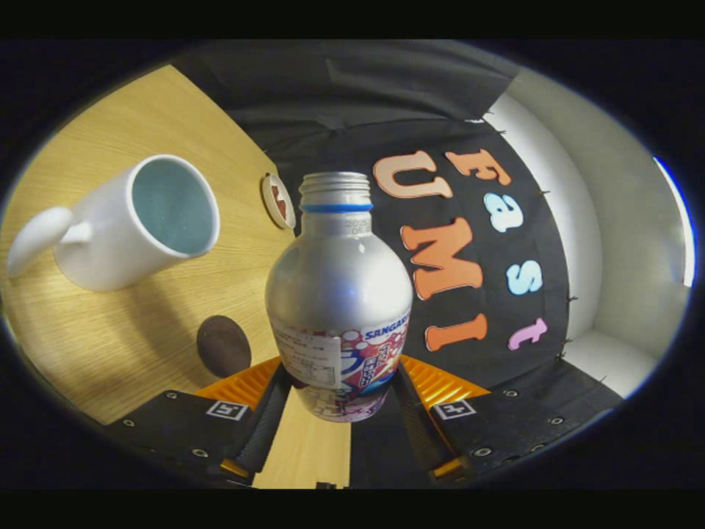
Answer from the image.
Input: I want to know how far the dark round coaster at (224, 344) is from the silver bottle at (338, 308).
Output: approximately 23.4 cm
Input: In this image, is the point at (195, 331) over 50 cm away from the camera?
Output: no
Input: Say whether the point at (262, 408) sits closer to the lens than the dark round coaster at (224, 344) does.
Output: yes
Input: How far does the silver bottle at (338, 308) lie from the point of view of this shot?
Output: approximately 8.6 cm
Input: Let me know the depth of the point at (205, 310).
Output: approximately 23.4 cm
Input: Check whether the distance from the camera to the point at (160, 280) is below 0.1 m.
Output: no
